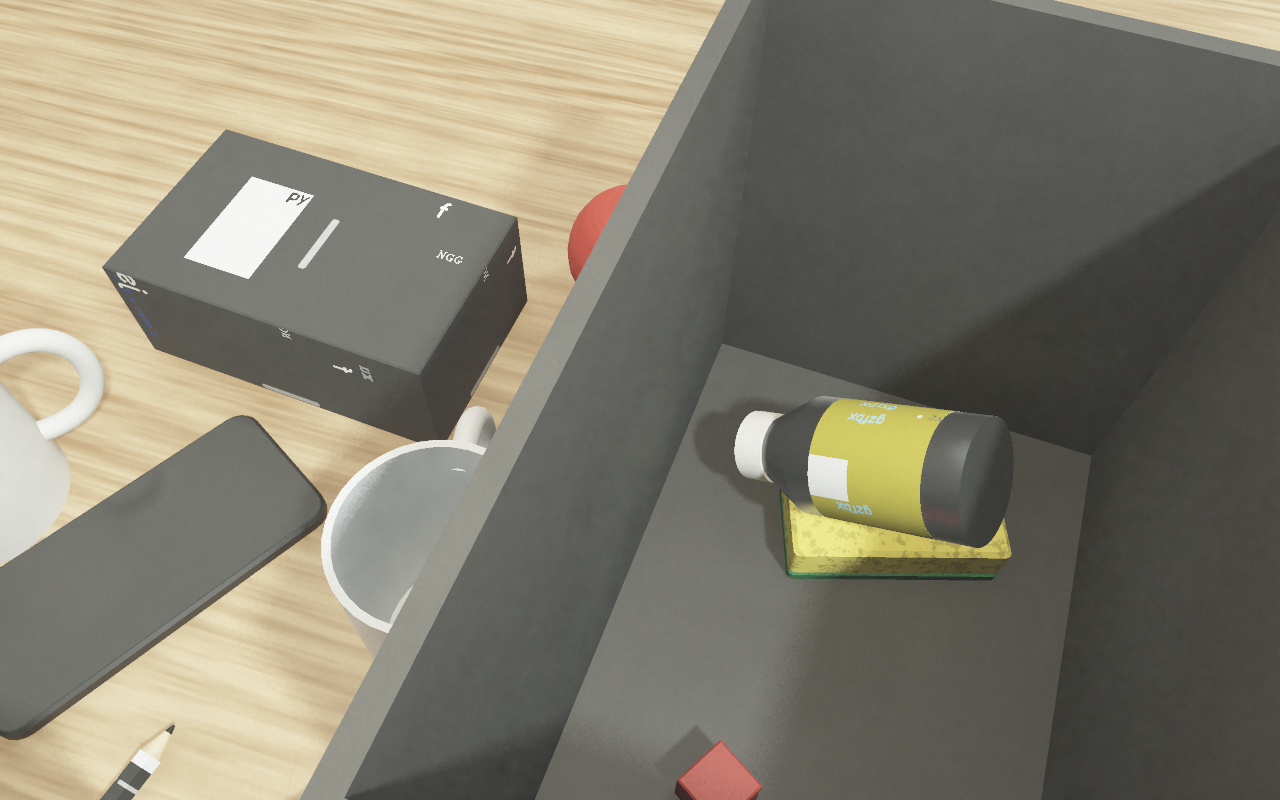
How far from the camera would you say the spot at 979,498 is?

About 14.7 inches.

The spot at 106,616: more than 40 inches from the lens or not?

no

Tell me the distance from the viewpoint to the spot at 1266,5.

That's 26.9 inches.

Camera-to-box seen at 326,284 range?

Close to 17.9 inches.

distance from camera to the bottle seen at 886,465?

Estimated at 14.9 inches.

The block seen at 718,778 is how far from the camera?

Depth: 14.9 inches.

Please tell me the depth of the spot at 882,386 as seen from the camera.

Roughly 19.6 inches.

